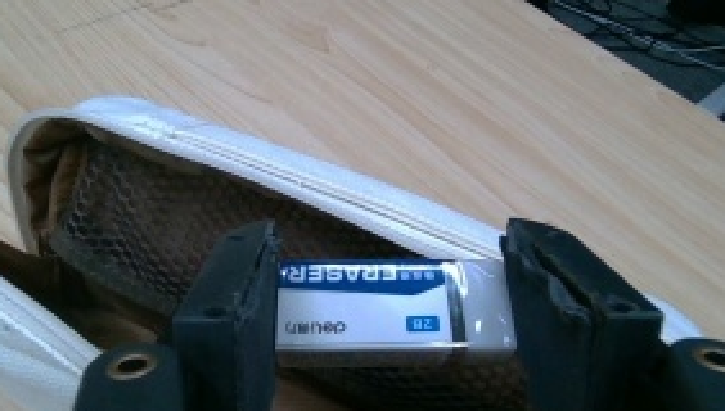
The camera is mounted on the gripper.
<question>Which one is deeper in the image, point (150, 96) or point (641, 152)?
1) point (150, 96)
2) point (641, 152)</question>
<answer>2</answer>
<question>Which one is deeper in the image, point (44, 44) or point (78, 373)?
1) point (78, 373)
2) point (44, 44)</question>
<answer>2</answer>
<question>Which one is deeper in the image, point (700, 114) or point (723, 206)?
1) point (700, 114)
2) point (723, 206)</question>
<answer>1</answer>
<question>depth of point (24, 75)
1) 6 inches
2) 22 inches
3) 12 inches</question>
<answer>3</answer>
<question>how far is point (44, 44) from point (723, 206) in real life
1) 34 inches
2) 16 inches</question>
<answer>2</answer>
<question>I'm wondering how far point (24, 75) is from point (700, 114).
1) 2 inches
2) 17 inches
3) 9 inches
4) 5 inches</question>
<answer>2</answer>
